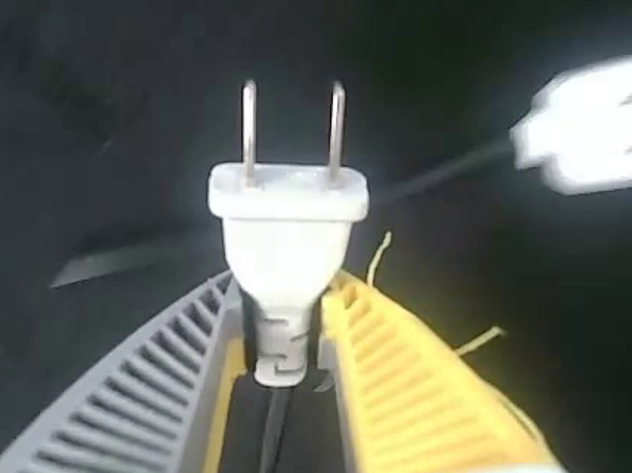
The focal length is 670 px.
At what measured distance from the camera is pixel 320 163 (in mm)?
195

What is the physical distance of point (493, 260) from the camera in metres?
0.196

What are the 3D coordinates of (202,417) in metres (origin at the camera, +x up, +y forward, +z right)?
(-0.025, 0.095, -0.016)

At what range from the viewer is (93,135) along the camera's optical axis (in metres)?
0.196

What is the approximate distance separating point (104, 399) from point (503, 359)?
136mm

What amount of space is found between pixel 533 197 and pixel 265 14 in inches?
3.69

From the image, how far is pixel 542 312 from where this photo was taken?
0.197m

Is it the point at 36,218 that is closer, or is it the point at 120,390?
the point at 120,390

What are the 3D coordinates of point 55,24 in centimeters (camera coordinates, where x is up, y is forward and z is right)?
(6.2, 19.4, -7.6)

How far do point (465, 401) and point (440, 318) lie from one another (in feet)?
0.340

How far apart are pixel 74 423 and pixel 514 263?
0.139 meters

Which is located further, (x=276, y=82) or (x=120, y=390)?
(x=276, y=82)

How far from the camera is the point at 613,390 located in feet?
0.651

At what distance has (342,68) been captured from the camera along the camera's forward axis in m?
0.191

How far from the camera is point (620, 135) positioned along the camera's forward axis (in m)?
0.186

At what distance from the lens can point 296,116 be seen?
0.635 ft

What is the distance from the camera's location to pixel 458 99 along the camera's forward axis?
0.626 feet

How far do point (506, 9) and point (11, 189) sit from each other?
0.500 ft

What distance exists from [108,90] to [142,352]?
115 mm

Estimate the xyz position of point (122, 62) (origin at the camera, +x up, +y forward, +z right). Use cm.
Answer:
(5.0, 19.4, -5.6)

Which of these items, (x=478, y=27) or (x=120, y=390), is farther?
(x=478, y=27)
